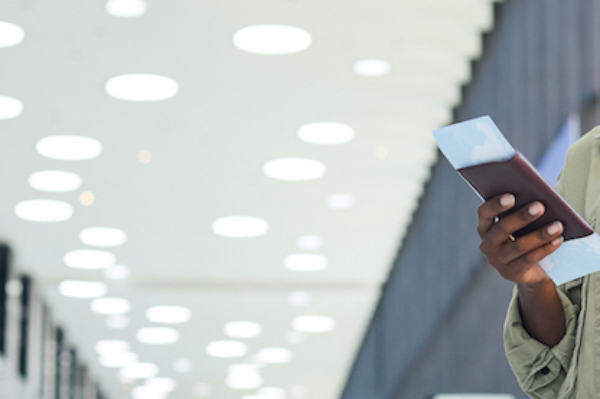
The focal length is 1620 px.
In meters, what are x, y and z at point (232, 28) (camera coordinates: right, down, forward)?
(-0.73, -1.89, 18.16)

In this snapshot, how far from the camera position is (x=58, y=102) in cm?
2109

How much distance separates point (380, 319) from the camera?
32.1m

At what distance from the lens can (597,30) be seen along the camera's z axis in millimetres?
13032

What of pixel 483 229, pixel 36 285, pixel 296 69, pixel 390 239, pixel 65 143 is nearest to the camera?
pixel 483 229

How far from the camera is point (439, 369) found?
2271cm

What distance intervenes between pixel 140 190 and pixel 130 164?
4.34ft

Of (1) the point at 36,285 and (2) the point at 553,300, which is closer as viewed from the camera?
(2) the point at 553,300

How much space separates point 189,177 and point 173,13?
661 cm

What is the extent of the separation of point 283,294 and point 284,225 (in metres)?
5.44

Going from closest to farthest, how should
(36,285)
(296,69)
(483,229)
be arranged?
(483,229)
(296,69)
(36,285)

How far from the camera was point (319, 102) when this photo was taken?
20636 millimetres

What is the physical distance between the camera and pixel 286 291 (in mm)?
31790

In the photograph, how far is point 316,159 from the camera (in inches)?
907

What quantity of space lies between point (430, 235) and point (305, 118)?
131 inches

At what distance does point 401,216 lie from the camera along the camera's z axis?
26316mm

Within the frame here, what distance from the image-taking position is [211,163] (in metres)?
23.4

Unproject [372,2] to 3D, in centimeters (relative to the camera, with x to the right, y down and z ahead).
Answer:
(78, -209, 1728)

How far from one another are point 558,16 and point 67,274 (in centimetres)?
1863

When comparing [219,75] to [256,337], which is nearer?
[219,75]

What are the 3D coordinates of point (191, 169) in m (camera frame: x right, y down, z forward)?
(-1.57, -0.43, 23.78)

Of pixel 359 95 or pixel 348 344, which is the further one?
pixel 348 344

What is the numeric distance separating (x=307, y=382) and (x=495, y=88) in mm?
26596
